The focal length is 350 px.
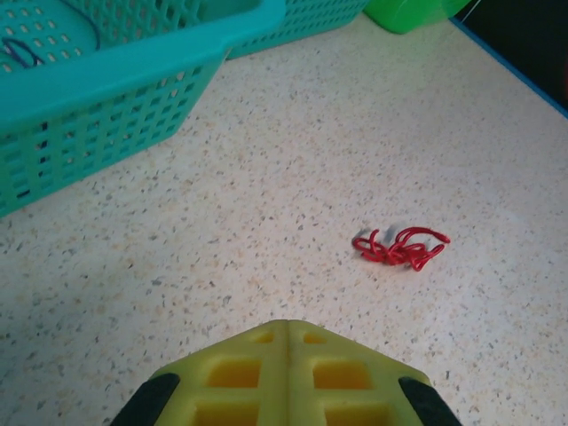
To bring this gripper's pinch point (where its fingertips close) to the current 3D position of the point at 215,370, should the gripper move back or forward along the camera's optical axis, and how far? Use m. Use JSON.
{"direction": "back", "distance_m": 0.024}

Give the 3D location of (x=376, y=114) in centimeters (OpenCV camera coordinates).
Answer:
(8.9, -9.5, 33.1)

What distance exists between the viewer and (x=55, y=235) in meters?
0.176

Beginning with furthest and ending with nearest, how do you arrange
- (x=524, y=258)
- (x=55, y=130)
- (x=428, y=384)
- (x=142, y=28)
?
(x=524, y=258) > (x=142, y=28) > (x=55, y=130) > (x=428, y=384)

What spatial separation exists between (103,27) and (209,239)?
6.69 inches

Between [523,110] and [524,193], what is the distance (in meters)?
0.169

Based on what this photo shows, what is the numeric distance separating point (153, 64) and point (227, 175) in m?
0.120

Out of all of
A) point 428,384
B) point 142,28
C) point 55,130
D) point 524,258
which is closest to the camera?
point 428,384

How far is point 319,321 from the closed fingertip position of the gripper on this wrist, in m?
0.116

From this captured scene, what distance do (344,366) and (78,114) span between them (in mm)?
131

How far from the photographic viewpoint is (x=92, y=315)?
16.4 cm

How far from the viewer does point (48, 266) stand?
167mm

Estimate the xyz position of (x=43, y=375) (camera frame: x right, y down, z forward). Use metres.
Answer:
(-0.103, 0.070, 0.146)

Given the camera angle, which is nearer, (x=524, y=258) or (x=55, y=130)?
(x=55, y=130)

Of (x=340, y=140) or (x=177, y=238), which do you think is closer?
(x=177, y=238)

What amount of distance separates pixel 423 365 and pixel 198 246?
0.156 meters

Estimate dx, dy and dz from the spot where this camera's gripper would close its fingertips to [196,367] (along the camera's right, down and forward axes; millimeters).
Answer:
(-18, -5, -27)

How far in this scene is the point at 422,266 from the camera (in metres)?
0.253

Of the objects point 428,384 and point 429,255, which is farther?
point 429,255

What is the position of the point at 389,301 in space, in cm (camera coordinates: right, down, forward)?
(6.9, 5.9, 22.7)

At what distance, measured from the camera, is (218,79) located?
278mm

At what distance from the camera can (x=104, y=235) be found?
0.184 meters

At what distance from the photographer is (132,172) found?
0.209 m

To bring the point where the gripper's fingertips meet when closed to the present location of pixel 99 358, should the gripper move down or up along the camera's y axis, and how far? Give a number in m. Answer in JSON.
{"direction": "down", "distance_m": 0.032}

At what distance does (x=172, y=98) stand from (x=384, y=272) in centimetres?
17.2

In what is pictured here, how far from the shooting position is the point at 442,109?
0.381 meters

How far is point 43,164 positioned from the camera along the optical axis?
147 mm
